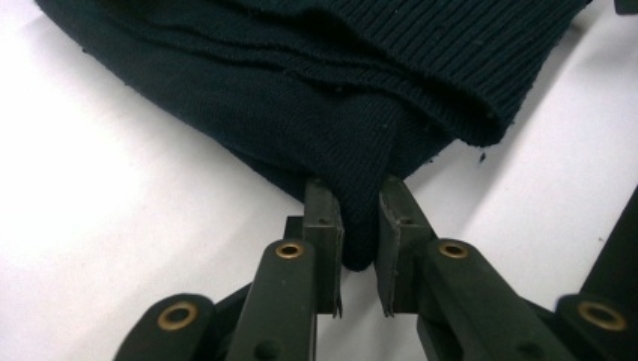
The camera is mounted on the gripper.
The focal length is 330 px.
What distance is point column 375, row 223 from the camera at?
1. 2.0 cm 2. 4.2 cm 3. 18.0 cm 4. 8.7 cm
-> 4
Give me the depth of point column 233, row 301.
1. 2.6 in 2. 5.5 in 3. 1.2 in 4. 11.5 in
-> 1
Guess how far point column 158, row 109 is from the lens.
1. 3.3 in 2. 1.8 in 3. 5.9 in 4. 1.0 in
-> 3
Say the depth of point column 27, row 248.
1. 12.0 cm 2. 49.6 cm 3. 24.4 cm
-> 1
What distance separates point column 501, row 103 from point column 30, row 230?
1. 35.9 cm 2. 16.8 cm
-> 2
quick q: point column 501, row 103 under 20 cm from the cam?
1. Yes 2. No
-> 1
